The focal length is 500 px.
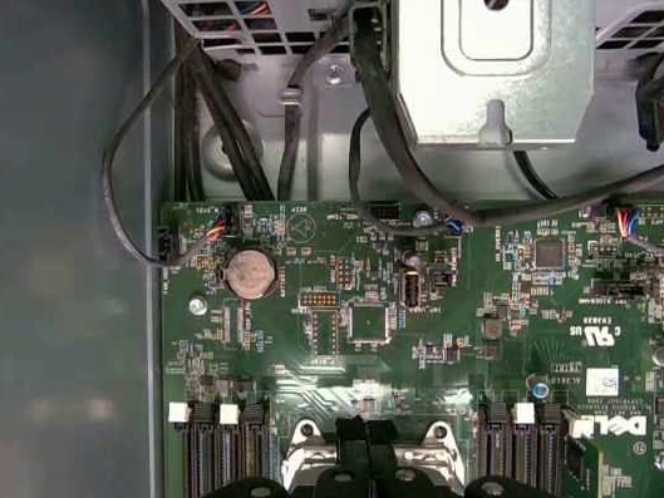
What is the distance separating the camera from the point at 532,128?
0.398 ft

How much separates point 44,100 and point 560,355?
0.674 ft

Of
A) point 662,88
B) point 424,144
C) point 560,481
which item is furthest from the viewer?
point 560,481

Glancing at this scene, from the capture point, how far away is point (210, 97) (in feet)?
0.702

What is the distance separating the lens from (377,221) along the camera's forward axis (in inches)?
7.95

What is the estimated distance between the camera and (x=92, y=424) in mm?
164

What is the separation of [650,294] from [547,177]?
0.063 metres

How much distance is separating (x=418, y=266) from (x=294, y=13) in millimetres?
103

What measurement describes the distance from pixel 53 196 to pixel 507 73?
0.422 feet

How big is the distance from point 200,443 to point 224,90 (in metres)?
0.155

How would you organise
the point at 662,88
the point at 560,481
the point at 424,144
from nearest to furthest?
the point at 424,144 < the point at 662,88 < the point at 560,481

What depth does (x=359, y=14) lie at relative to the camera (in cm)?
14.4

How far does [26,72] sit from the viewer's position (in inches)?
5.14

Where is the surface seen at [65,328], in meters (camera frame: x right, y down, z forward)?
(-0.080, 0.024, 0.149)

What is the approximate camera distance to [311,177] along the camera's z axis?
22.1cm

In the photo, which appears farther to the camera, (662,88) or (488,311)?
(488,311)

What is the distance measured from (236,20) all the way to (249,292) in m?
0.103

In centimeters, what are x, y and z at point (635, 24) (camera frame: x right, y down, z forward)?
(11.1, -8.2, 17.8)

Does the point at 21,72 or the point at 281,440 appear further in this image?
the point at 281,440

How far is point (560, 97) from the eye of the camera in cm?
12.1

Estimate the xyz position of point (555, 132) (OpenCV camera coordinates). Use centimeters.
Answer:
(5.5, -2.9, 12.1)

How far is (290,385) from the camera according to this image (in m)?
0.210

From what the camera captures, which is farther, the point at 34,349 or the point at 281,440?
the point at 281,440
